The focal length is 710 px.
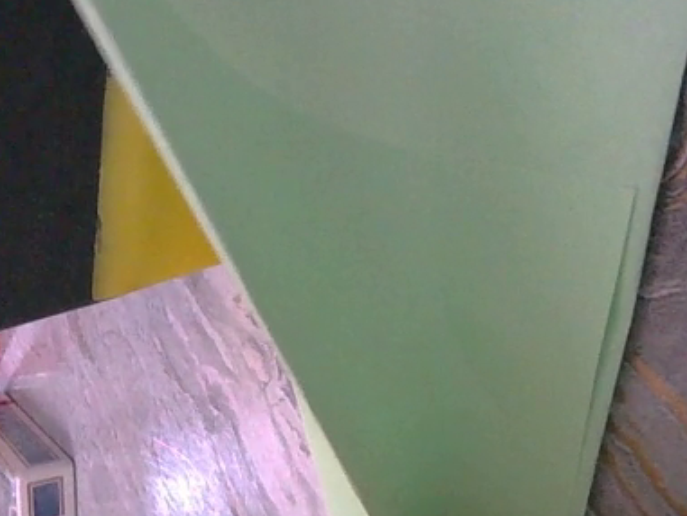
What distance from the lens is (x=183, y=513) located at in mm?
176

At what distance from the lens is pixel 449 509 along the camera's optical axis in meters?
0.091

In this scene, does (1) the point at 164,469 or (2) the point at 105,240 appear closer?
(2) the point at 105,240

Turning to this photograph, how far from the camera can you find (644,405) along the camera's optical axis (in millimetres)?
77

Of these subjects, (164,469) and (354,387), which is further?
(164,469)

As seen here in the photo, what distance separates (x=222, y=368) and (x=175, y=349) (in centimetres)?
2.3

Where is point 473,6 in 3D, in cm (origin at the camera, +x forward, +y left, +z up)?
(7.7, -1.4, 2.7)

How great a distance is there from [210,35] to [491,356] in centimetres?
4.8

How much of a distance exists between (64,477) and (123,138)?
0.186 meters

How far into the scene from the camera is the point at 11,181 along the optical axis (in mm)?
84

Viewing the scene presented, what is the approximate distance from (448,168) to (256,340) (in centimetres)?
7.4

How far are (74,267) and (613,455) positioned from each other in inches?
2.67

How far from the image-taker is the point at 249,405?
0.480ft

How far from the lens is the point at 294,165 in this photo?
0.078 meters

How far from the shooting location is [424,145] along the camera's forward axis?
7.9 centimetres

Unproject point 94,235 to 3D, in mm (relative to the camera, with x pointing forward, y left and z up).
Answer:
(86, 29, 3)

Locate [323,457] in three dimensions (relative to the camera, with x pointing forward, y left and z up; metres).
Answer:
(0.127, 0.004, -0.036)

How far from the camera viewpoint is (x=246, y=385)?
0.147 meters

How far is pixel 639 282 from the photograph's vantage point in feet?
0.252

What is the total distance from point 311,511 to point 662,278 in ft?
0.273

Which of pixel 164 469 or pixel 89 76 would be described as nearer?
pixel 89 76
